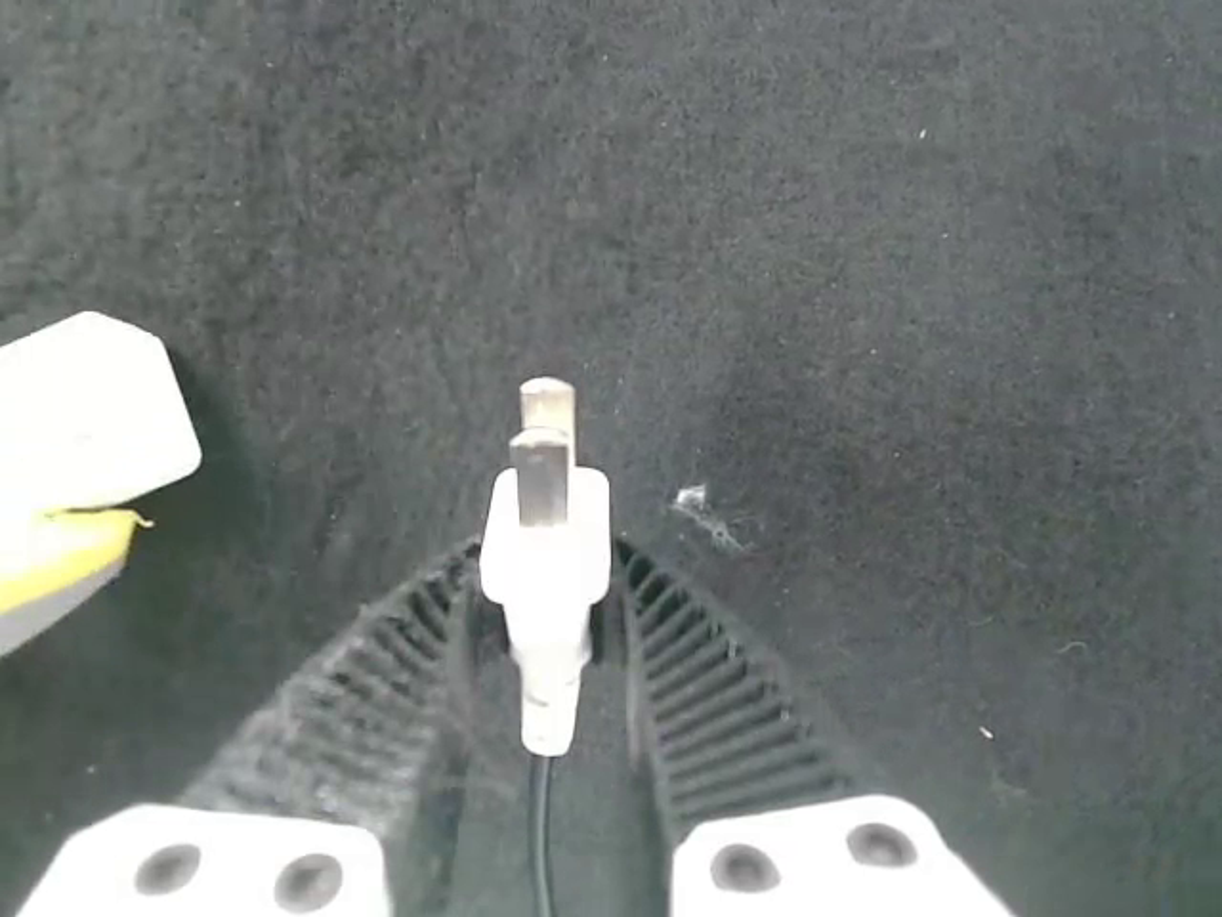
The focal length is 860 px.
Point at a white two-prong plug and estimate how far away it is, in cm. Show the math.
Position in the image: (545, 558)
Edge pixels: (482, 558), (607, 576)
Size in pixels = √((607 − 482)² + (576 − 558)²) = 126 px
Actual size ≈ 1.7 cm
Distance from the camera = focal length × actual size ÷ size in pixels = 860 × 1.7 ÷ 126 = 11.6 cm
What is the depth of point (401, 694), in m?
0.095
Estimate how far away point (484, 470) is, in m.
0.173
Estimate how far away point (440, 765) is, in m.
0.090
